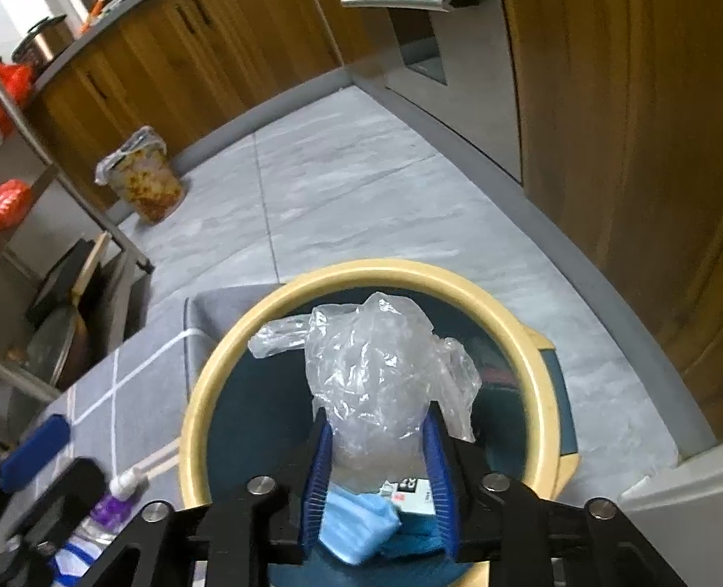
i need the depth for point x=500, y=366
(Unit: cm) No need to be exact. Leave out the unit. 21
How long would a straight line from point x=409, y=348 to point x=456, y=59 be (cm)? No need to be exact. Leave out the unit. 54
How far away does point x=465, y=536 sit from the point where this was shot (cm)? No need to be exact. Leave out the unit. 6
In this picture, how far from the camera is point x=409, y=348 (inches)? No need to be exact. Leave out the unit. 4
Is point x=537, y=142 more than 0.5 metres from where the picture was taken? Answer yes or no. no
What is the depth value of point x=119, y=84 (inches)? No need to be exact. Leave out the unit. 37
